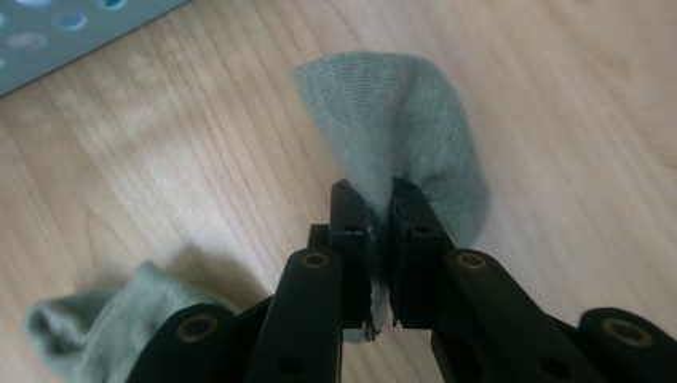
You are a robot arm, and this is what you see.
From where the picture was taken, the surface at <302, 139> is about 0.140 metres away.
The z-distance from the camera to the surface at <71, 201> is 0.133 metres.
From the lens, the table seen at <575, 94> is about 0.149 metres away.
Relative to the camera, the surface at <550, 67> sits at a depth of 0.148 metres.
The distance between the lens and the surface at <152, 128> is 0.136 metres.
The z-distance from the camera to the surface at <446, 40> is 0.145 metres.
In camera coordinates, the surface at <224, 232> has a depth of 0.137 metres.
